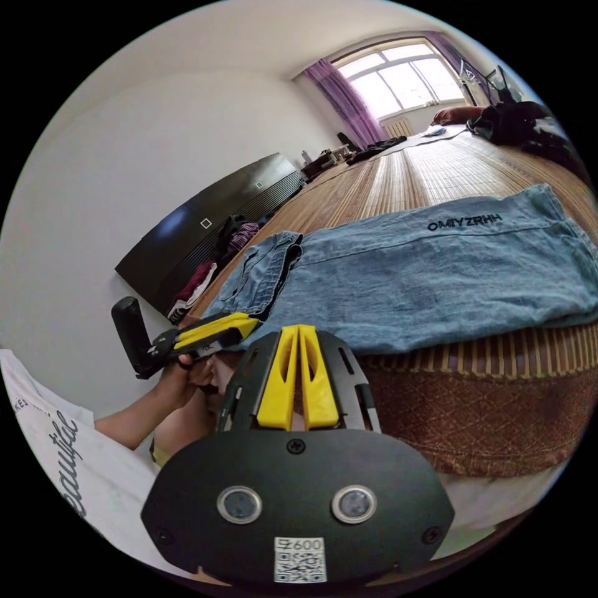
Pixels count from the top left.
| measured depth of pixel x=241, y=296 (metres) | 0.322 |
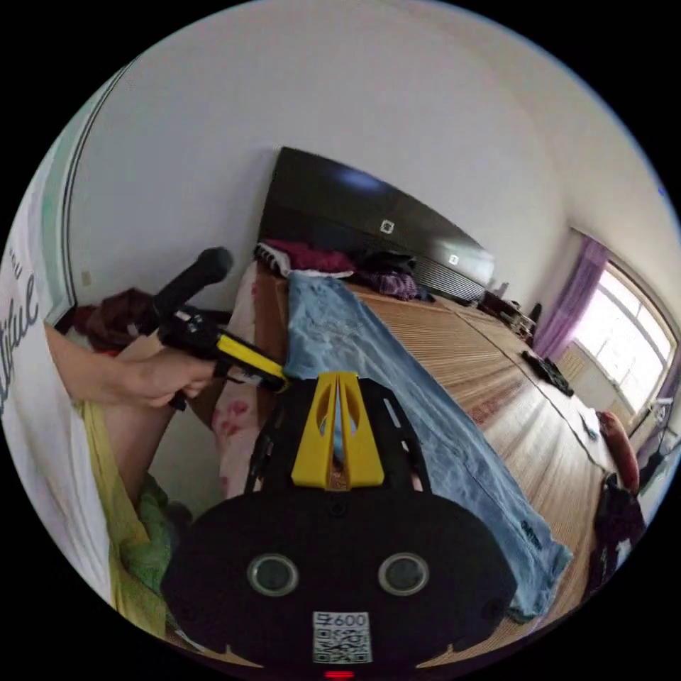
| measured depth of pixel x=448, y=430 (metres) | 0.302 |
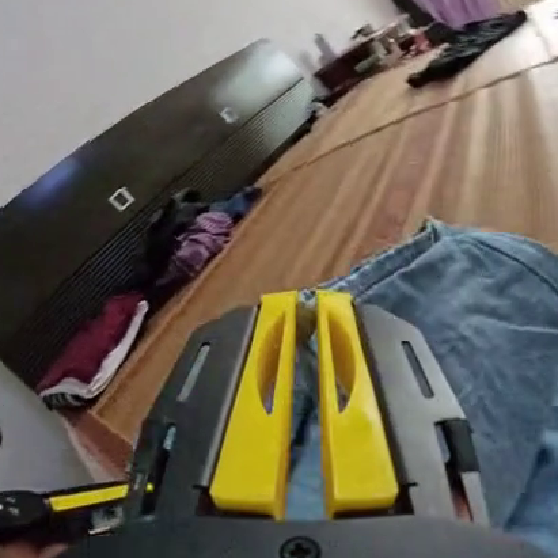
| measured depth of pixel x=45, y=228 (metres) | 1.215 |
